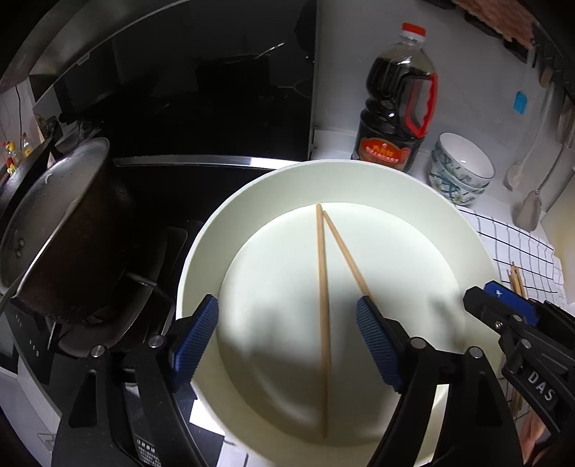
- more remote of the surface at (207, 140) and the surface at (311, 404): the surface at (207, 140)
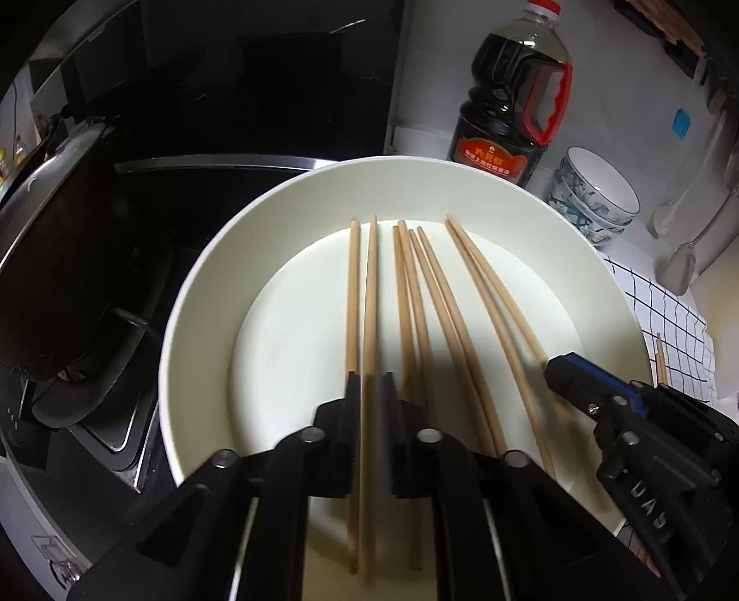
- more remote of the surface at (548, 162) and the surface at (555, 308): the surface at (548, 162)
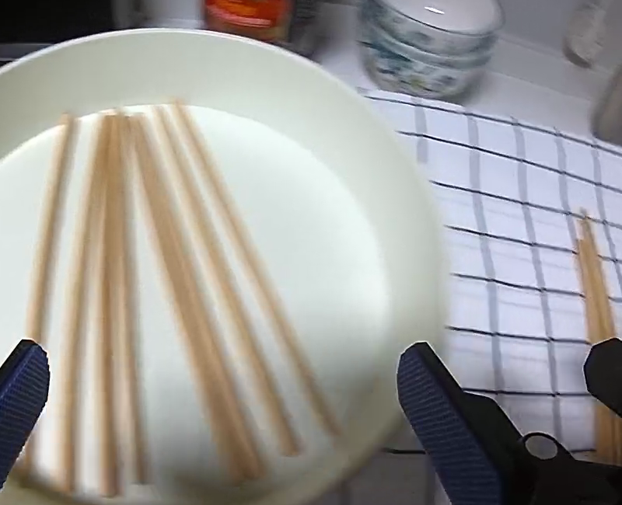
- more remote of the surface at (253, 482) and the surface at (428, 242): the surface at (428, 242)
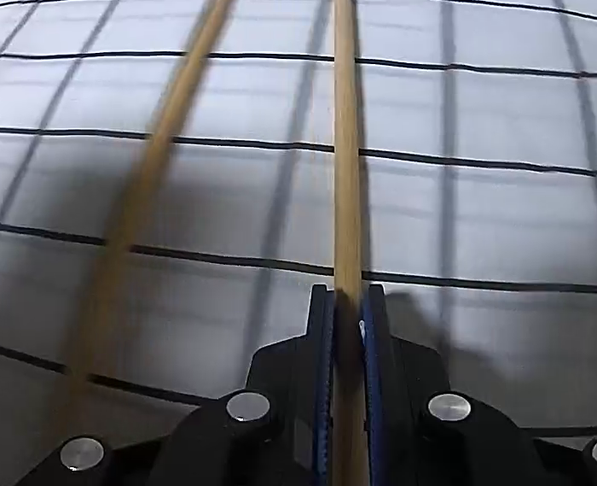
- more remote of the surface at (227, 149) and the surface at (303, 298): the surface at (227, 149)
